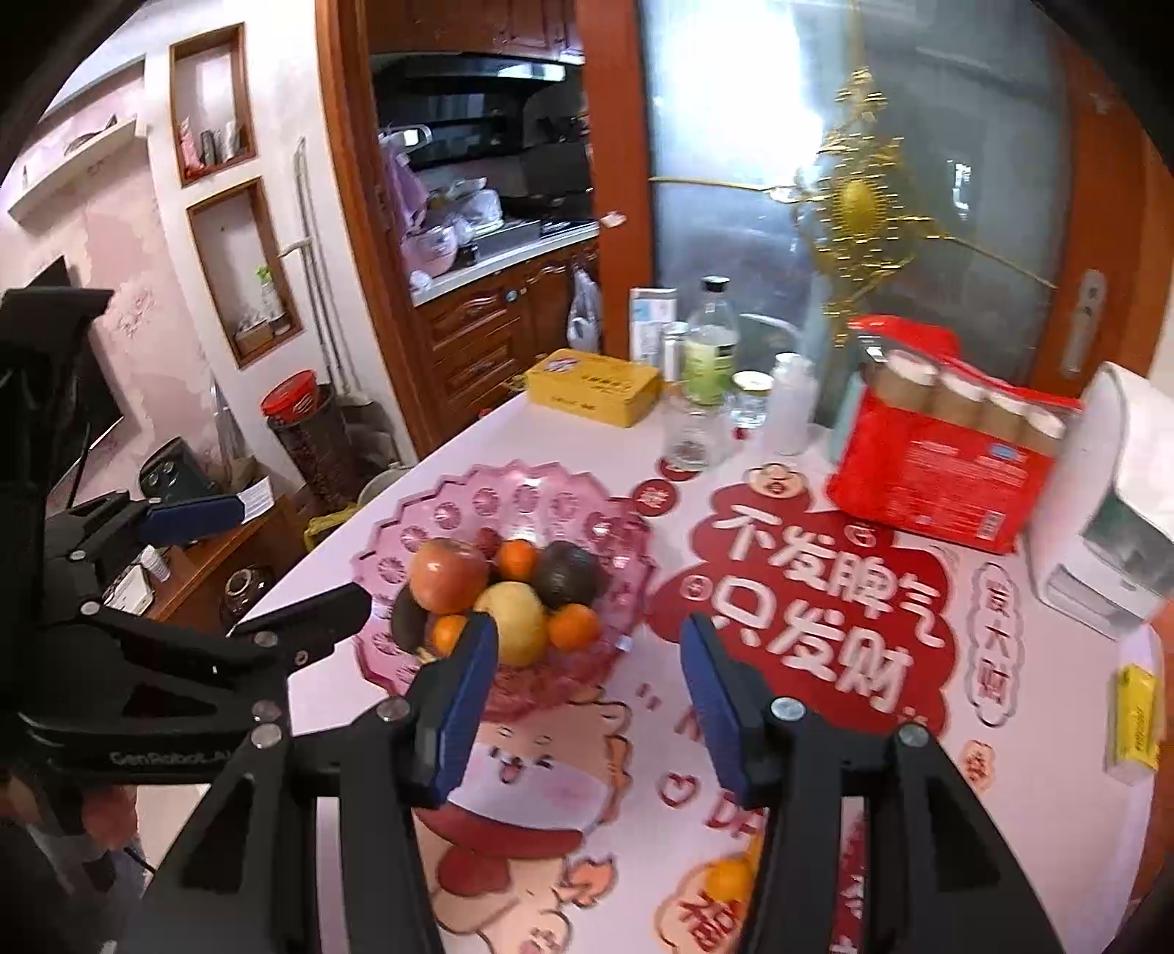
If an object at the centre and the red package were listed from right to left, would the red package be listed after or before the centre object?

Before.

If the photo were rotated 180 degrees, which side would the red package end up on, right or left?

Left.

